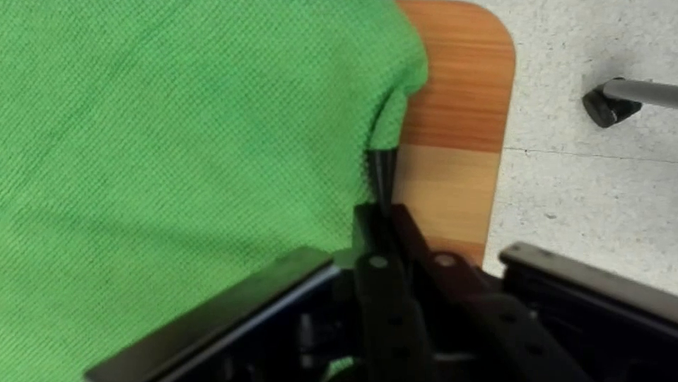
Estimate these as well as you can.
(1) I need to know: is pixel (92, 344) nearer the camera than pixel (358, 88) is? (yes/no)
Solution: No.
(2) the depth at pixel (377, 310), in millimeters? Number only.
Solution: 102
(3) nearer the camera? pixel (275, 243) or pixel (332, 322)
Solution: pixel (332, 322)
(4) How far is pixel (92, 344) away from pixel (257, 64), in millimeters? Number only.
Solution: 146
